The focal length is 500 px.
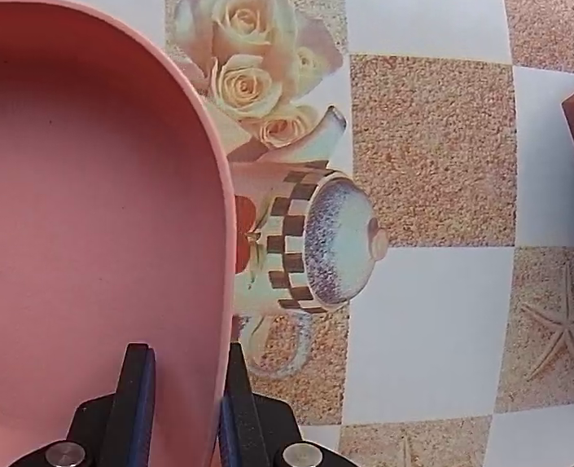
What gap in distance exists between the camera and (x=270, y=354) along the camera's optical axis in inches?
8.62

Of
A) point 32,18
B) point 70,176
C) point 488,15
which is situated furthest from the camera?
point 488,15

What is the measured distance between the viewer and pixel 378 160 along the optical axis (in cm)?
21.3

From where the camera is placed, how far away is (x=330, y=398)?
0.729 feet

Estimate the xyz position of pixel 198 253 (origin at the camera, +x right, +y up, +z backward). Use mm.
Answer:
(-22, -5, -123)

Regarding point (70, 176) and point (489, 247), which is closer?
point (70, 176)

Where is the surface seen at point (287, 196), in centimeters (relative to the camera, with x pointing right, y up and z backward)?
(0.0, 1.5, -21.3)

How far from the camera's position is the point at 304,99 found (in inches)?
8.21

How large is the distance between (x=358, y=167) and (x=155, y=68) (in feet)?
0.39

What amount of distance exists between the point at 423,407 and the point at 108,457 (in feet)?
0.61

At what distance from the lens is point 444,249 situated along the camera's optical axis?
0.22 m

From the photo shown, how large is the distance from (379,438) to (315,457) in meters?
0.17

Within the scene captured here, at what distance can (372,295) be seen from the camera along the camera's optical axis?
0.717 feet

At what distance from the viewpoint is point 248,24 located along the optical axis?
0.669 feet

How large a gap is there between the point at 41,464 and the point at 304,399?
0.547ft

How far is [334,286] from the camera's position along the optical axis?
21.7 centimetres

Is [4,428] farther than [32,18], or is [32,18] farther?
[4,428]

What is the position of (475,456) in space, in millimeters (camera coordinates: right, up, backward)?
(102, -112, -229)

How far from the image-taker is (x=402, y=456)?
227 millimetres

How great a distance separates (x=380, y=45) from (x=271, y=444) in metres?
0.18

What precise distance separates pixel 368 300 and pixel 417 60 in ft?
0.35

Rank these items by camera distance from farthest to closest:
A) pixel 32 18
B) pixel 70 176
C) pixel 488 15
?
pixel 488 15
pixel 70 176
pixel 32 18

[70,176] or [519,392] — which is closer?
[70,176]
